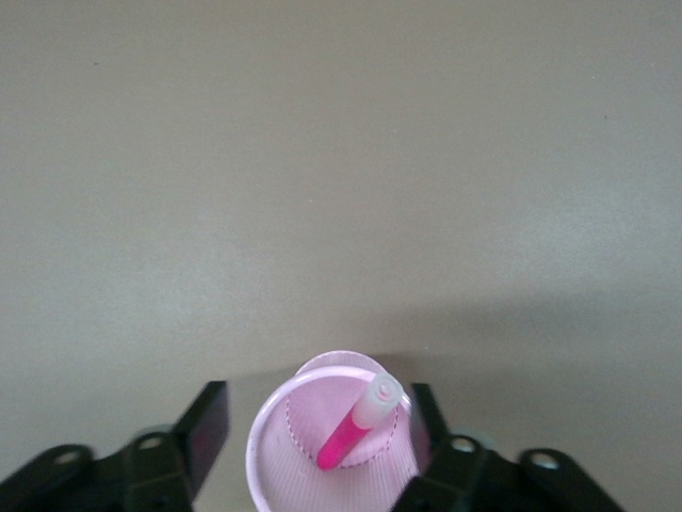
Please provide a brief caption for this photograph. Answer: A robotic gripper is positioned around a pink container holding a single pen-like object above a plain surface.
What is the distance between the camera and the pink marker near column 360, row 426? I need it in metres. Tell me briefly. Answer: Close to 0.212 meters.
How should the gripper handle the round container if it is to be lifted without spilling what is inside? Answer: The gripper should hold the container gently by its sides and keep it upright while lifting.
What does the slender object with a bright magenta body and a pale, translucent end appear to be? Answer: It appears to be a marker.
